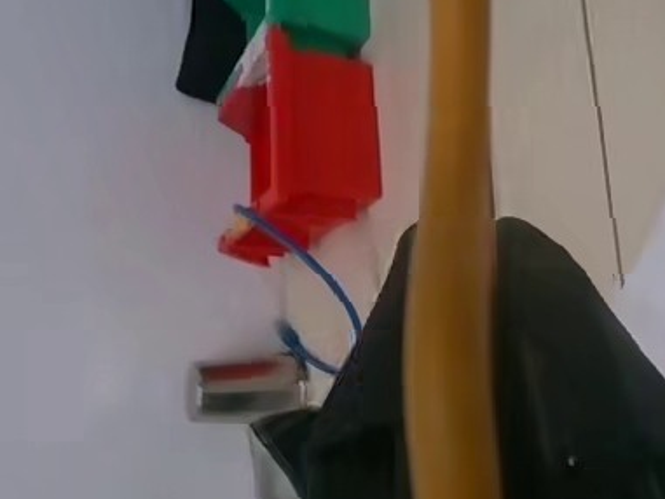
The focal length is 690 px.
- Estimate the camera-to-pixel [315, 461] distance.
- about 6.4 centimeters
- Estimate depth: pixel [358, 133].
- about 48.8 centimeters
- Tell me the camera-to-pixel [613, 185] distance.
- about 25.7 centimeters
